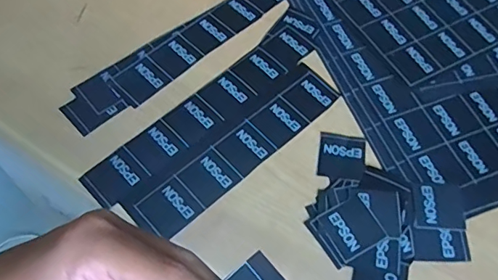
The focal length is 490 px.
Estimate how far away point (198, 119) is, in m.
0.439
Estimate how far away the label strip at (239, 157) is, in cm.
41.6
